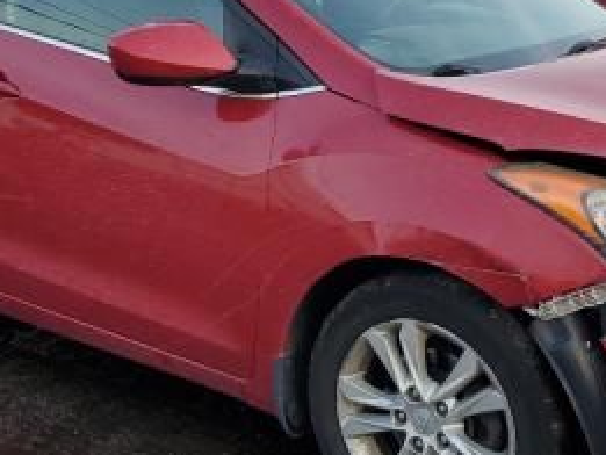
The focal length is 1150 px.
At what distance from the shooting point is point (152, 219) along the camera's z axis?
3119 millimetres

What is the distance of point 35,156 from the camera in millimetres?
3367

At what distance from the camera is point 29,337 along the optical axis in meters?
4.23

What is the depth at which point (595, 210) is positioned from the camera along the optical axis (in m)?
2.41

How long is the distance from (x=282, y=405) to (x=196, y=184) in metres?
0.61

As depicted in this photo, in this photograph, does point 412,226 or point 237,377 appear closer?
point 412,226

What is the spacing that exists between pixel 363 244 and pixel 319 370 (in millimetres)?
390

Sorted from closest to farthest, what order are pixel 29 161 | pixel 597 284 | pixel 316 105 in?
pixel 597 284
pixel 316 105
pixel 29 161

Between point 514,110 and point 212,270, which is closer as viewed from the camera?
point 514,110

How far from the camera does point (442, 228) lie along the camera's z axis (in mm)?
2531

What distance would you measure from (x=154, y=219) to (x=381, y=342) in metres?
0.75

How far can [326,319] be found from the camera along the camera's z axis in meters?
2.87

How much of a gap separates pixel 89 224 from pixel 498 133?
4.24 ft

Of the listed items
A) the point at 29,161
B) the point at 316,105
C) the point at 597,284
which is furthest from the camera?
the point at 29,161

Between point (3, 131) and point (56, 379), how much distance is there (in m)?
0.91

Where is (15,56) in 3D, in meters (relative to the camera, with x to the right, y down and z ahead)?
(-0.85, -0.51, 3.42)

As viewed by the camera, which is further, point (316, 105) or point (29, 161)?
point (29, 161)

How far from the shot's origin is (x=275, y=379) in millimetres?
2979

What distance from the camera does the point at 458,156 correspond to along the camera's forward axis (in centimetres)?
257

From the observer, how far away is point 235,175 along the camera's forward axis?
2910 mm

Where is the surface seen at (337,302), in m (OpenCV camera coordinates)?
(0.09, 0.19, 2.84)

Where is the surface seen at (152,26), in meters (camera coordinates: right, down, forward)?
(-0.38, -0.51, 2.89)

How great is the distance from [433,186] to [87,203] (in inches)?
44.8
